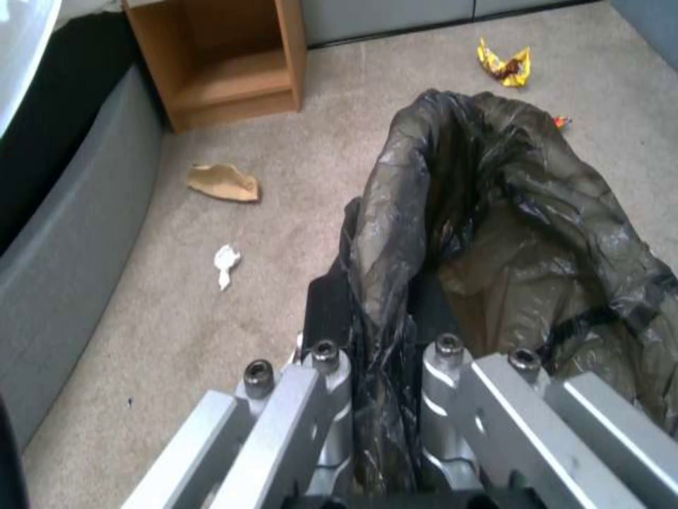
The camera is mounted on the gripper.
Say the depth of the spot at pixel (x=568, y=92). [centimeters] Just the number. 88.6
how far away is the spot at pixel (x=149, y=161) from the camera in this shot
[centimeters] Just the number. 91.6
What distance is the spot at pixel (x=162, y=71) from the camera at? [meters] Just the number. 0.987
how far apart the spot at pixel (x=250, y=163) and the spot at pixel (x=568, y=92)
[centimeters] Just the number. 83.6
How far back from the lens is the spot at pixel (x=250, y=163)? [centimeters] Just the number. 92.9
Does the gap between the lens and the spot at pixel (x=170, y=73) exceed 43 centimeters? Yes.
